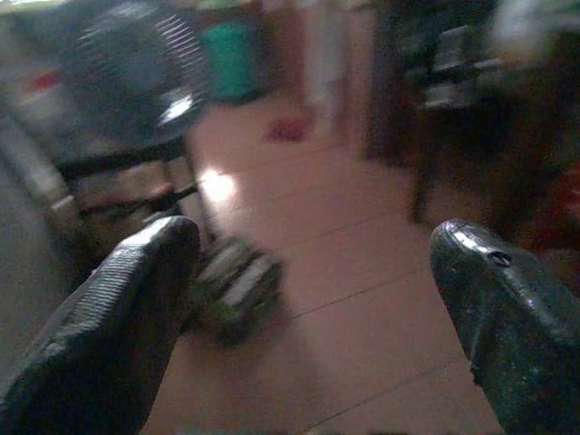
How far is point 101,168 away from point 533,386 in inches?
39.61

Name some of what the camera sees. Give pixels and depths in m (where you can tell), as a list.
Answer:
- blue fan (136,73)
- dark green box (231,291): 0.882 m

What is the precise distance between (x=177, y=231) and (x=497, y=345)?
7.2 cm

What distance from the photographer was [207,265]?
0.929 m

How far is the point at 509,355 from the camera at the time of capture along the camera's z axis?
0.217ft

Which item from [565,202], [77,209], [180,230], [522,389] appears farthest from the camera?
[77,209]

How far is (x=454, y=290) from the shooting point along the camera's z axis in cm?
8.7

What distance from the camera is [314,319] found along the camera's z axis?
0.958 meters

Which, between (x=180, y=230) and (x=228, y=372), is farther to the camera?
(x=228, y=372)

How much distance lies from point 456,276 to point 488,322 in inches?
0.59

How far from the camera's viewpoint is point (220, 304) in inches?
33.78

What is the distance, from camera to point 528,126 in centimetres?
84.3

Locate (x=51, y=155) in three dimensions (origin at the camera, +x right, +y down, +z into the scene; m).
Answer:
(-0.595, -0.153, 0.893)

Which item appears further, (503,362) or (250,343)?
(250,343)

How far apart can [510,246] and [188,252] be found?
76 millimetres

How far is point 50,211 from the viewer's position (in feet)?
3.357

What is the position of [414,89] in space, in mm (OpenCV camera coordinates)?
(342, -362, 1032)

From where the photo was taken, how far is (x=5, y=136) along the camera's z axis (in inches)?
35.25
